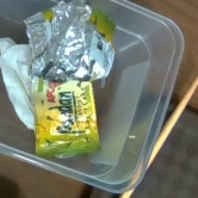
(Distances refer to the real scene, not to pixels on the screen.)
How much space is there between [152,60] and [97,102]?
7.5 centimetres

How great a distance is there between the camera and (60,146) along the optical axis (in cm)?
33.9

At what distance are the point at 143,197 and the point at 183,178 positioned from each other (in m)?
0.04

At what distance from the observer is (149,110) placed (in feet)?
1.00

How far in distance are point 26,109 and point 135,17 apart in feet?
0.38

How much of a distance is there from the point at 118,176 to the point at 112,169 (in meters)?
0.02

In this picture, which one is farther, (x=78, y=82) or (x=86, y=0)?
(x=78, y=82)

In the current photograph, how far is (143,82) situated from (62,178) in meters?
0.11

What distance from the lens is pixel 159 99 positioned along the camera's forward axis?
0.980ft

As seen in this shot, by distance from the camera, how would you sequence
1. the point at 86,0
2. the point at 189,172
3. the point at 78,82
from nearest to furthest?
the point at 86,0
the point at 78,82
the point at 189,172

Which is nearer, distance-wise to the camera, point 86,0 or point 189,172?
point 86,0

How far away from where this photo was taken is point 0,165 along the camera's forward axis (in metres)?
0.34

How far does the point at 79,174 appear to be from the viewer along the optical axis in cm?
27.5

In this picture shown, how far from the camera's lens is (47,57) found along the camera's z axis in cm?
28.9

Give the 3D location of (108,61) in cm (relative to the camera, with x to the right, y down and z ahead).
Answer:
(0.5, -2.6, 28.2)

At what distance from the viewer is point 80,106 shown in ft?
1.11

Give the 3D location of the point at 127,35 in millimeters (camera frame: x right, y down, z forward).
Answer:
(20, -50, 327)

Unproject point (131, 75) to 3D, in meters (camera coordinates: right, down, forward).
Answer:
(0.026, -0.020, 0.352)

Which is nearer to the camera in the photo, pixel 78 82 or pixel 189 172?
pixel 78 82

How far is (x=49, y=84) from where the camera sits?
32.4 cm

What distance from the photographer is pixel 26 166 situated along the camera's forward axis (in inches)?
13.87

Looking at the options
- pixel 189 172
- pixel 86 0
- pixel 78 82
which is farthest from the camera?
pixel 189 172

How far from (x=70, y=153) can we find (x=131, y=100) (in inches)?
2.72
